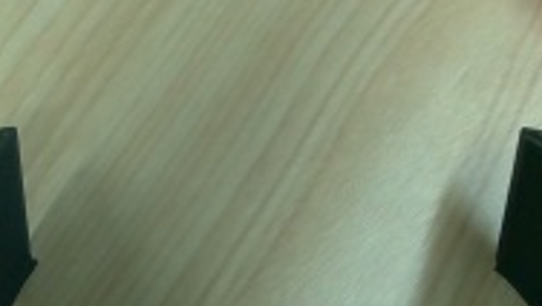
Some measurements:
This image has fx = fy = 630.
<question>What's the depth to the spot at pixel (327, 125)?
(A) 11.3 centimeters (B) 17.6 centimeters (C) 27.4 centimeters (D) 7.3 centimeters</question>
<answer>A</answer>
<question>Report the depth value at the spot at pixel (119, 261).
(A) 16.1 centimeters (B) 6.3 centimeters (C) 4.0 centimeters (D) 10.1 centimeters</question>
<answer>D</answer>
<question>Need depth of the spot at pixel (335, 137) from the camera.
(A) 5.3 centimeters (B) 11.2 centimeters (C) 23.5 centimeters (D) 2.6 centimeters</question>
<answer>B</answer>
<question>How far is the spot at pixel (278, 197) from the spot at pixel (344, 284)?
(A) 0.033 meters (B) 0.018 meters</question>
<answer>B</answer>
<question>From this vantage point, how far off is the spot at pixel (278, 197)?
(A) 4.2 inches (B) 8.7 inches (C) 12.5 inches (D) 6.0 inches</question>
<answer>A</answer>
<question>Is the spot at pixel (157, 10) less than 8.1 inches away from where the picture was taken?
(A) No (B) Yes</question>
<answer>B</answer>
